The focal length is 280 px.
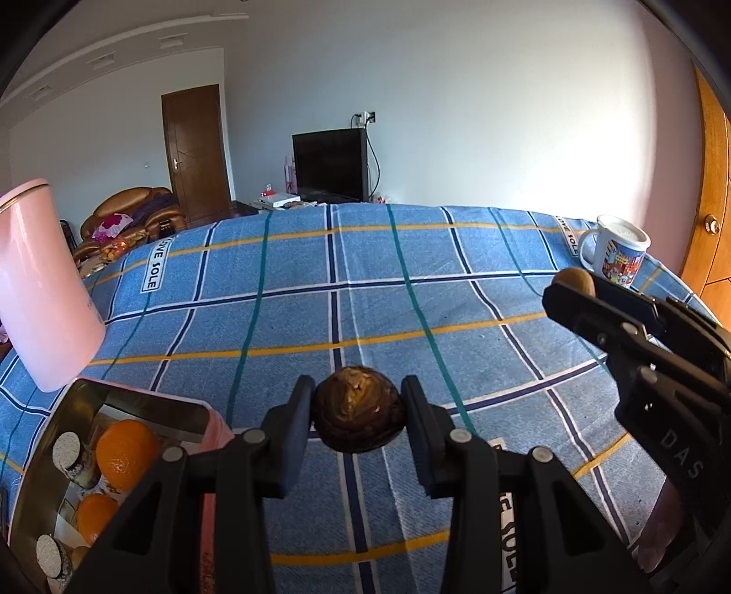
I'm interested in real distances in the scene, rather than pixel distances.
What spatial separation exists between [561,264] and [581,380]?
0.757ft

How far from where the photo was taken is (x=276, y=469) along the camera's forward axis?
2.66 inches

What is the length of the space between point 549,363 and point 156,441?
0.293 metres

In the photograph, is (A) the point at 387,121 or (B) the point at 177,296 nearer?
(B) the point at 177,296

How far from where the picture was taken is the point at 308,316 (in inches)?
10.06

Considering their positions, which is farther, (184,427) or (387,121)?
(387,121)

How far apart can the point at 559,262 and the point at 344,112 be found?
173.1 centimetres

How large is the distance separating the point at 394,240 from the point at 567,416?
0.848ft

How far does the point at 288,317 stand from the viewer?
0.255m

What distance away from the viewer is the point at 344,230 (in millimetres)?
321

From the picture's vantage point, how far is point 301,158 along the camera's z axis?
1.755m

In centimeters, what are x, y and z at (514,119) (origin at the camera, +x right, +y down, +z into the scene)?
(64.7, -79.6, 80.9)

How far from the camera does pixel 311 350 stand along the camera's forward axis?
0.724 ft

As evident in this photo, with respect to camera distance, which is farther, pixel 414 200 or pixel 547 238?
pixel 414 200

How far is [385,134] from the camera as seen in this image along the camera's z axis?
53.04 inches

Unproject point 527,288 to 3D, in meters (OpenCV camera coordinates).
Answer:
(0.203, -0.029, 0.289)

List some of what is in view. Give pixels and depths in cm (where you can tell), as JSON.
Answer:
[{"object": "metal tin", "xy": [69, 411]}, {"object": "pink container", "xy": [44, 283]}, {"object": "printed mug", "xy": [615, 256]}, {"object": "blue checked cloth", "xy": [411, 293], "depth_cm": 28.1}]

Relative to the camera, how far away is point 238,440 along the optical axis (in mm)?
73
